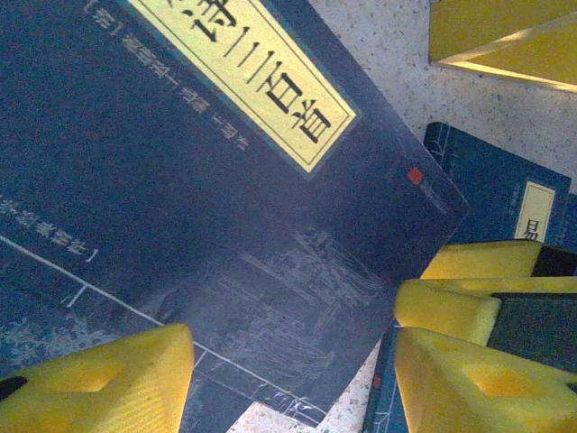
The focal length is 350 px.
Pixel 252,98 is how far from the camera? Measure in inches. 4.8 in or so.
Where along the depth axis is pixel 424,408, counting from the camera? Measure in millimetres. That's 74 mm.
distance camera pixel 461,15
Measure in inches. I'd say 6.9 in.
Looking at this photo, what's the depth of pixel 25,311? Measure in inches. It's about 4.4 in away.
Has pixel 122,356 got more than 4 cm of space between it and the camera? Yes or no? Yes.
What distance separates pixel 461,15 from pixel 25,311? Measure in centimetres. roughly 22.6 cm
